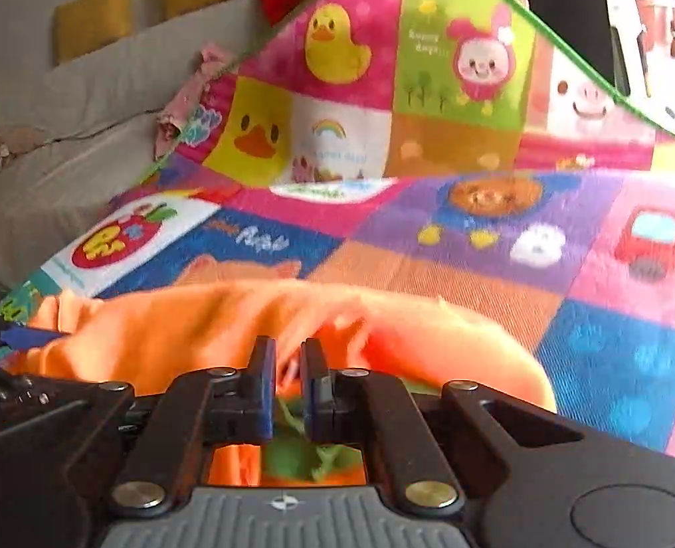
Operator: The grey sofa located at (x=12, y=181): how much farther than the mat located at (x=578, y=248)?
[A] 9.436 meters
[B] 2.045 meters
[C] 0.952 meters
[D] 4.393 meters
Robot: C
Operator: The spot at pixel (x=258, y=148): how much farther than the spot at pixel (x=586, y=250)?
[A] 0.523 meters
[B] 0.363 meters
Robot: A
Operator: The spot at pixel (x=610, y=328): how much farther than the spot at pixel (x=651, y=442)?
[A] 0.133 meters
[B] 0.064 meters
[C] 0.031 meters
[D] 0.275 meters
Robot: B
Operator: The spot at pixel (x=320, y=30): how much farther than the spot at pixel (x=70, y=282)?
[A] 0.181 meters
[B] 0.095 meters
[C] 0.345 meters
Robot: A
